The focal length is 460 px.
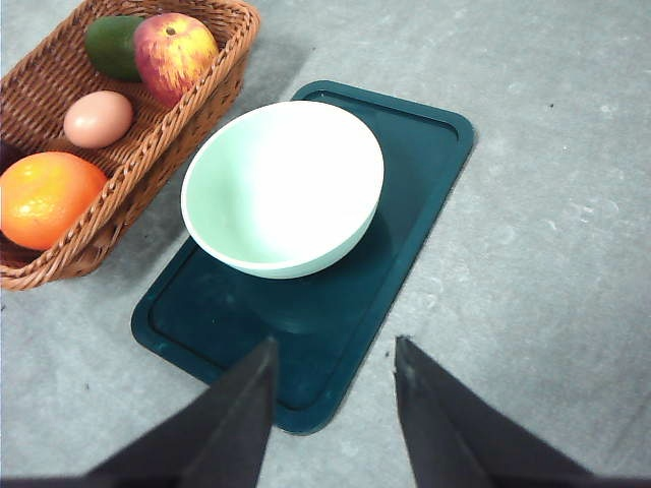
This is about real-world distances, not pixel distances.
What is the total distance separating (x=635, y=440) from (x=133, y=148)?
423mm

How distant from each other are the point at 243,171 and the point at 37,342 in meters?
0.20

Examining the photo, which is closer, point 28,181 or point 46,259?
point 46,259

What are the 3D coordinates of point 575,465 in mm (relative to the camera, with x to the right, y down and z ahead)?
(36, 33, 69)

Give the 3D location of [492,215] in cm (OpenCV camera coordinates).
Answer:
(11.3, -2.0, 32.9)

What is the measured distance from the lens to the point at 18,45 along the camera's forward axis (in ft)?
1.76

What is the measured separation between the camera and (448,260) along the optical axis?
0.32 metres

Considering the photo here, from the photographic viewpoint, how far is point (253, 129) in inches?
13.26

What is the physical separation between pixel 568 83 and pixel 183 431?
0.40 metres

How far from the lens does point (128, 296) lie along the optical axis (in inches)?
13.64

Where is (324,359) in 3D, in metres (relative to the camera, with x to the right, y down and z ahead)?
(-0.006, 0.075, 0.295)

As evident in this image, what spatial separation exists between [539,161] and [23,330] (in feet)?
1.33

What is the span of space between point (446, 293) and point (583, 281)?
8.6 centimetres

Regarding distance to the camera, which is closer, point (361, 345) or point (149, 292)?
point (361, 345)

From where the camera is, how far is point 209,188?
12.70 inches

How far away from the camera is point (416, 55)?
0.42m

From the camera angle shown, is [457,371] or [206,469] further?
[457,371]

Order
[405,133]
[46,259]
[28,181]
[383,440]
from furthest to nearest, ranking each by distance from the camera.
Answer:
1. [405,133]
2. [28,181]
3. [46,259]
4. [383,440]

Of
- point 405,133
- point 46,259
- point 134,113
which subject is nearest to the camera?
point 46,259

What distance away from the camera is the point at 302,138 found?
0.34 m

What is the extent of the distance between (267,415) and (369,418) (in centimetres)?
18.6

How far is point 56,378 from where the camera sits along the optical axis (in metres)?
0.32

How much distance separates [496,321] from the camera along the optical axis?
292 mm
